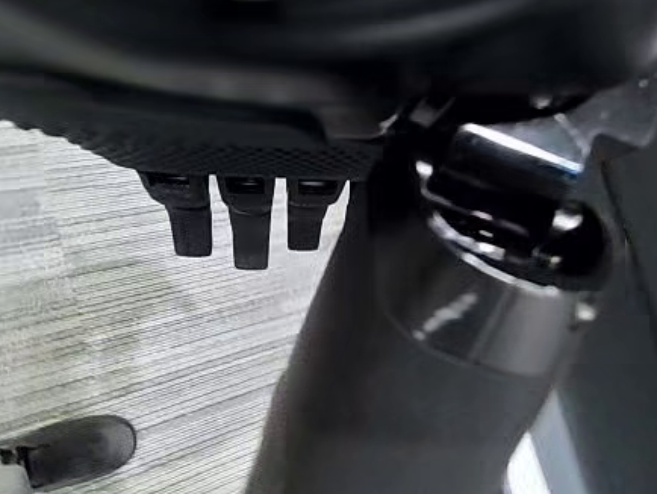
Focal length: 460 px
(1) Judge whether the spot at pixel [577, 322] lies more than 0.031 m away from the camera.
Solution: Yes
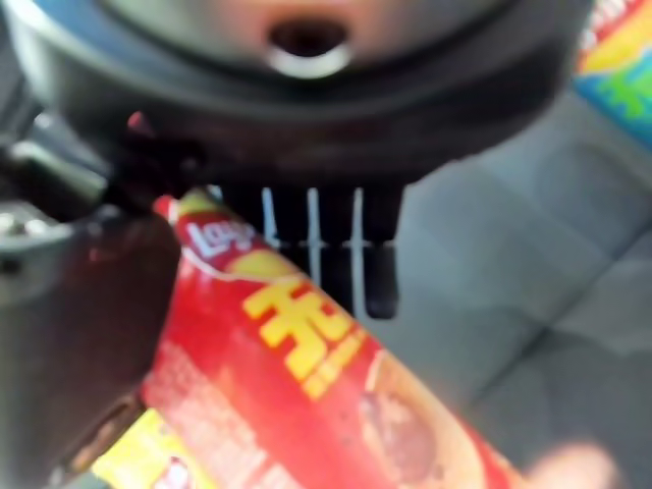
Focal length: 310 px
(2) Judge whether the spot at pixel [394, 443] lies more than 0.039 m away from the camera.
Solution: Yes
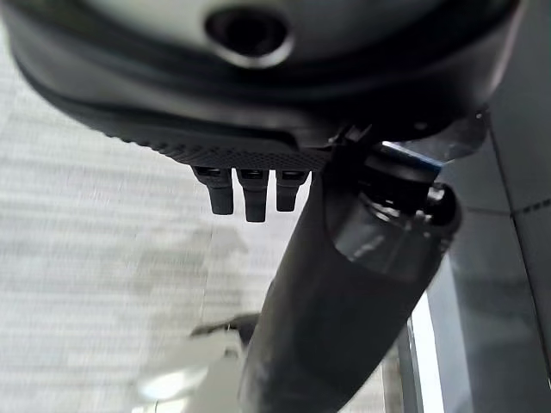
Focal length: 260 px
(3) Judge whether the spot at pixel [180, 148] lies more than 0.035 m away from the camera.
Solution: Yes
